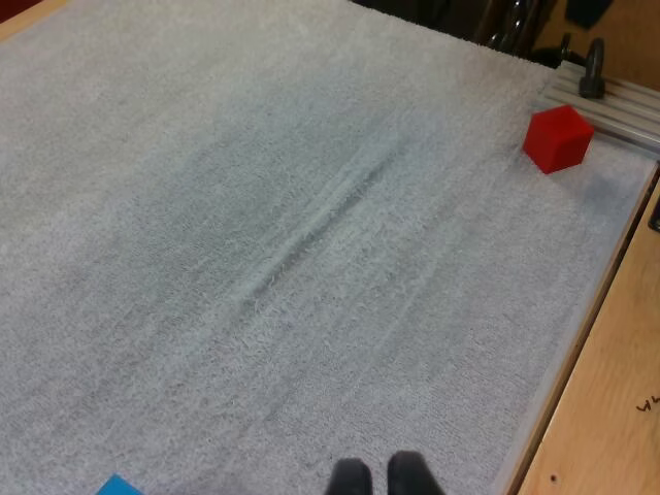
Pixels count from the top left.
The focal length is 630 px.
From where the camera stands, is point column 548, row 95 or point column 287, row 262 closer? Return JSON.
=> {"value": "point column 287, row 262"}
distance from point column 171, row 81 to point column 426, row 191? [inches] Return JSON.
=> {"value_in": 10}
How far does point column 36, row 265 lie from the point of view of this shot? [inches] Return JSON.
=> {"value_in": 18}
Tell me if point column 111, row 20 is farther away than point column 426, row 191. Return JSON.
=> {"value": true}
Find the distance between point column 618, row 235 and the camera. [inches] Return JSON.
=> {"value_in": 18}
